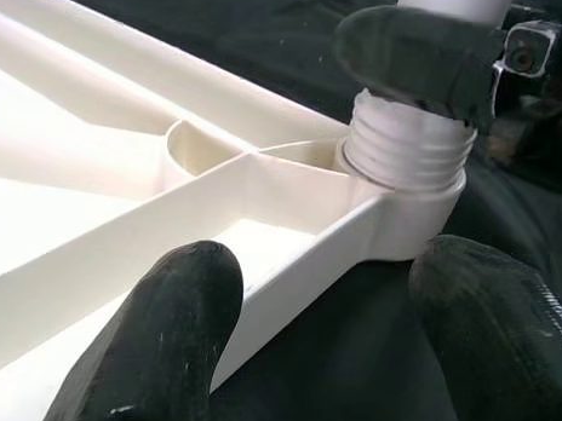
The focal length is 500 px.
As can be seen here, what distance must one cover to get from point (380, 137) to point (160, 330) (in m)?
0.128

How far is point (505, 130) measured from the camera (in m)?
0.141

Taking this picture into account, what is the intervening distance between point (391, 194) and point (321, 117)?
0.164 feet

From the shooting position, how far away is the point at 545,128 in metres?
0.137

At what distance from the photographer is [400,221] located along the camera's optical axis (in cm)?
18.5

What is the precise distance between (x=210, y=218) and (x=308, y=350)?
0.058 metres

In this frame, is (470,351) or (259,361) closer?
(470,351)

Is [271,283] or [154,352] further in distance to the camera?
[271,283]

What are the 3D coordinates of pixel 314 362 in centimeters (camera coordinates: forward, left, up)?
(15.7, -1.1, -5.0)

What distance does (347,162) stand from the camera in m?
0.185

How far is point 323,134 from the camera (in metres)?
0.204

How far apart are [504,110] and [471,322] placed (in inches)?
3.53

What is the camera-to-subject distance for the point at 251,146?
206mm

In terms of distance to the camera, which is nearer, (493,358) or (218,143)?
(493,358)

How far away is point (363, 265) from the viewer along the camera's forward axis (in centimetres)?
19.8

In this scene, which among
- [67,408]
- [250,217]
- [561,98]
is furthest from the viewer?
[250,217]

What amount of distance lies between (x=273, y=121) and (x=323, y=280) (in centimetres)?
7.6

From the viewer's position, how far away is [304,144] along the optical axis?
19.8 centimetres

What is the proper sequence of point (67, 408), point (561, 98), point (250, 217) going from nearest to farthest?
point (67, 408), point (561, 98), point (250, 217)

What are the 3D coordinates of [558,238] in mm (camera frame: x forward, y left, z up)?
(245, -142, -15)

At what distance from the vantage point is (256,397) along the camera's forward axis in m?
0.143

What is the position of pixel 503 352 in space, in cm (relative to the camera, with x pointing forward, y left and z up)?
(6.4, -3.0, -1.9)

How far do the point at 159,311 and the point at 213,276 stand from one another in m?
0.018
